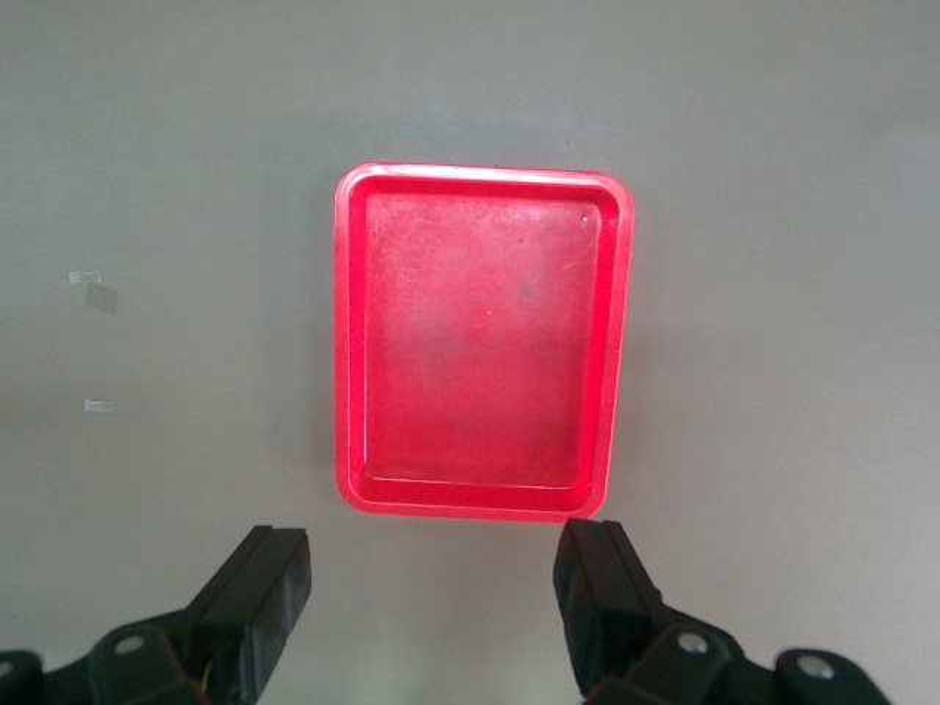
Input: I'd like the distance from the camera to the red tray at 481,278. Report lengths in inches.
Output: 21.2 in
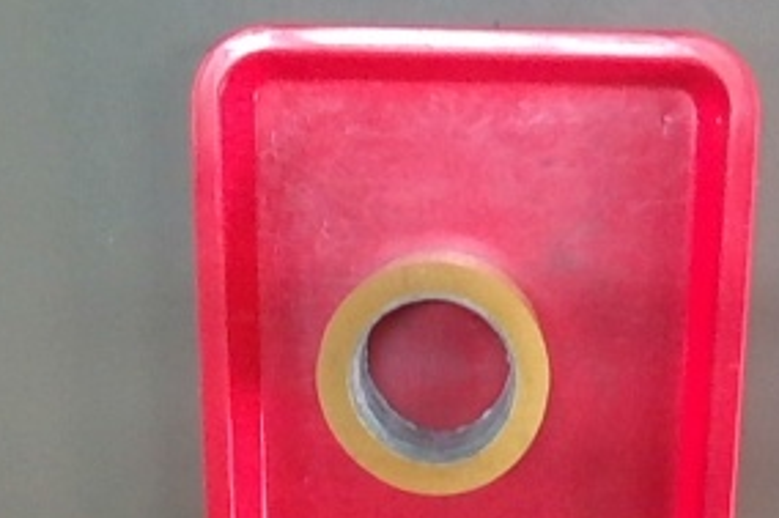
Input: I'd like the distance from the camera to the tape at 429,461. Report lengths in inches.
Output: 20.0 in
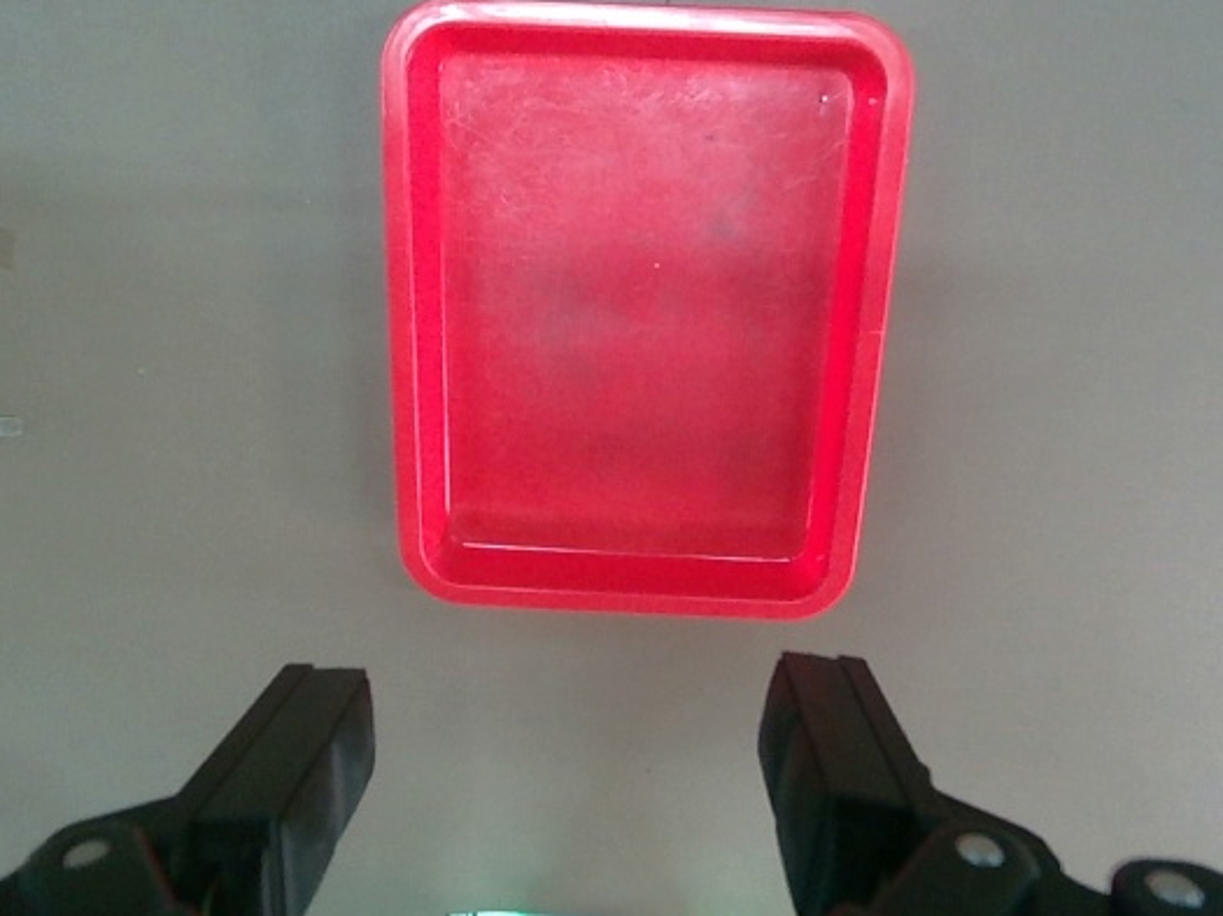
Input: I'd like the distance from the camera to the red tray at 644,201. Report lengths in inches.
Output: 19.3 in
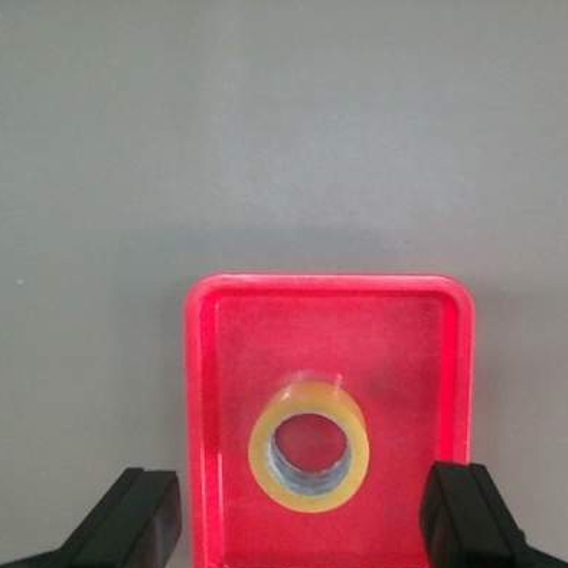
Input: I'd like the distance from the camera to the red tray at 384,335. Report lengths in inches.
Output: 21.3 in
